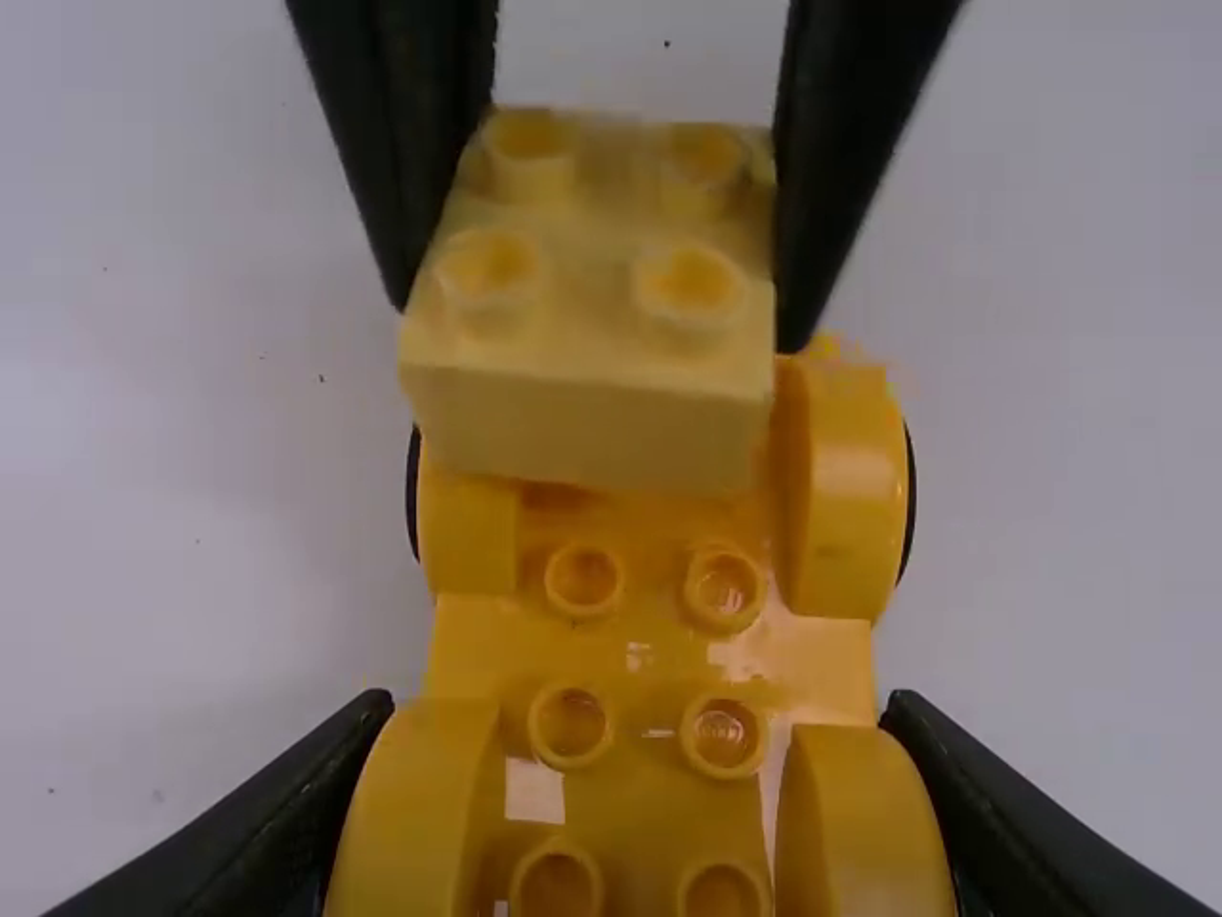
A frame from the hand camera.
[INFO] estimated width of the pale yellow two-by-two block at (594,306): 3 cm.
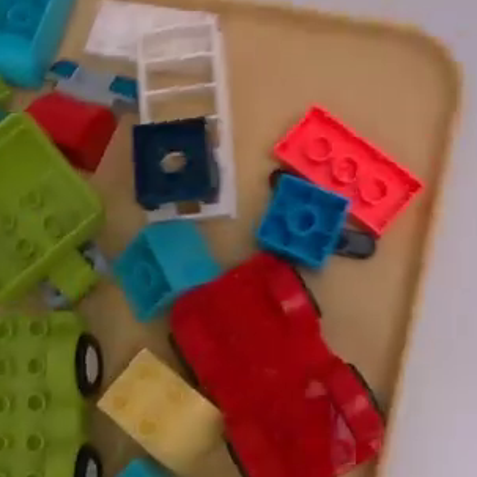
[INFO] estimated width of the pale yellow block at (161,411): 3 cm.
